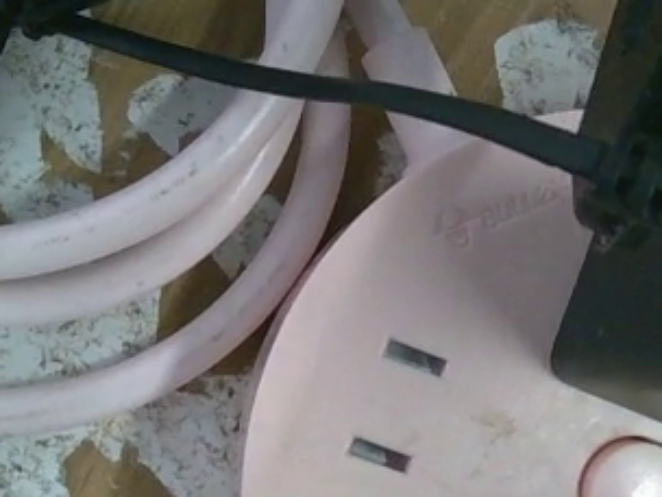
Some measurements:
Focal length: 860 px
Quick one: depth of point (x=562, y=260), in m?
I'd say 0.108 m.
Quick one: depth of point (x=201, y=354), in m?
I'd say 0.126 m.
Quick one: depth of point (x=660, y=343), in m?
I'd say 0.079 m.
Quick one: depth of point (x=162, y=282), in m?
I'd say 0.125 m.
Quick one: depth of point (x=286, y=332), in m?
I'd say 0.104 m.
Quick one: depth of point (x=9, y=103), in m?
I'd say 0.132 m.
